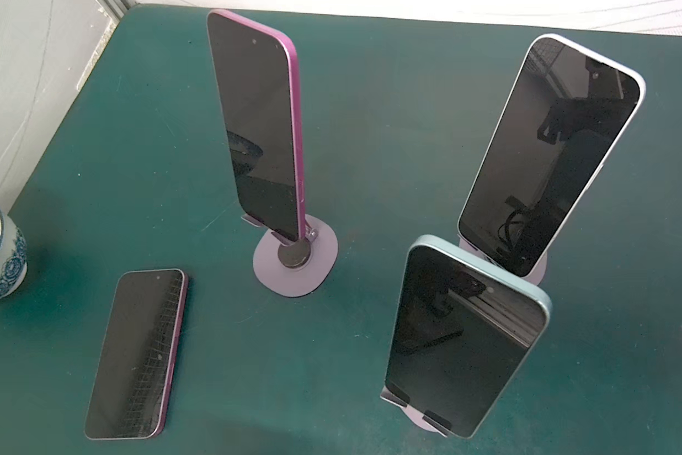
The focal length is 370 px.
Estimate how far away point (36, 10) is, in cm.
45.3
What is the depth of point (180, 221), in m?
0.417
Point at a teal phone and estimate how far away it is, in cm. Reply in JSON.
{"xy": [461, 341], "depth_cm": 20.3}
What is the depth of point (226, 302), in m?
0.376
